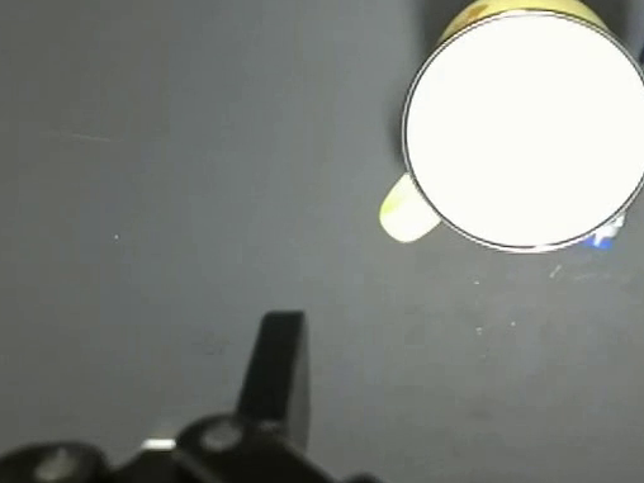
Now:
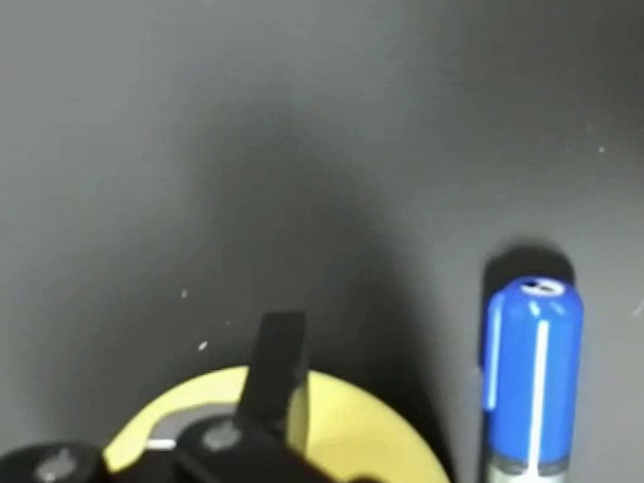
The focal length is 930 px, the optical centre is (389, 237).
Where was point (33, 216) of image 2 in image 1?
out of view
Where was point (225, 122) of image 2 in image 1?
out of view
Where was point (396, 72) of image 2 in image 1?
out of view
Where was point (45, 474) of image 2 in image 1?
on the gripper
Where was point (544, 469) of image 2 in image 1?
out of view
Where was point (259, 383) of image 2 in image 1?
on the gripper
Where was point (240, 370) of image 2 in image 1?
out of view
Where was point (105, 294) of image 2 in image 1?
out of view
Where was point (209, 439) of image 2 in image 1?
on the gripper
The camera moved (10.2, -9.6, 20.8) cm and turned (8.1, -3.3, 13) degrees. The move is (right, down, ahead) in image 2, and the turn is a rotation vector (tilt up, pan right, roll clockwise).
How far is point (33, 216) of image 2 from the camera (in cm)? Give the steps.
In image 1: out of view, so can't triangulate
Estimated depth ≈ 21.1 cm
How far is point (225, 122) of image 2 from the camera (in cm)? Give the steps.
In image 1: out of view, so can't triangulate
Estimated depth ≈ 20.1 cm
